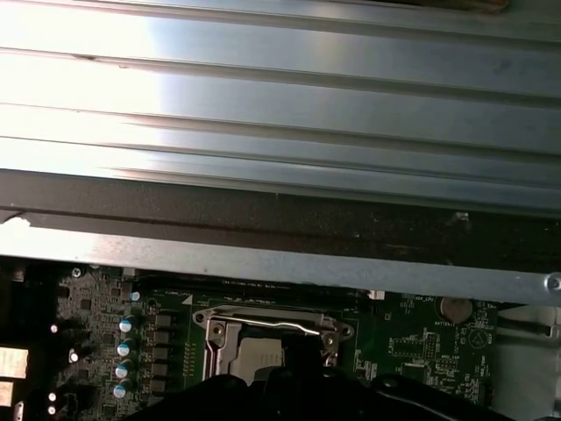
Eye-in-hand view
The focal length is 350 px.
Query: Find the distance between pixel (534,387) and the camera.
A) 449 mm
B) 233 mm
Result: B) 233 mm
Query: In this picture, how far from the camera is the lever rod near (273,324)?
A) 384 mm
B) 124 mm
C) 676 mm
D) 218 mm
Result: D) 218 mm
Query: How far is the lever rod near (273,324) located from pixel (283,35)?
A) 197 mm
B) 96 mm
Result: A) 197 mm
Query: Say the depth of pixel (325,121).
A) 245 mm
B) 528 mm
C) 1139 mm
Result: A) 245 mm
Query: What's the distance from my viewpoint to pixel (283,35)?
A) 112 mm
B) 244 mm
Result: B) 244 mm
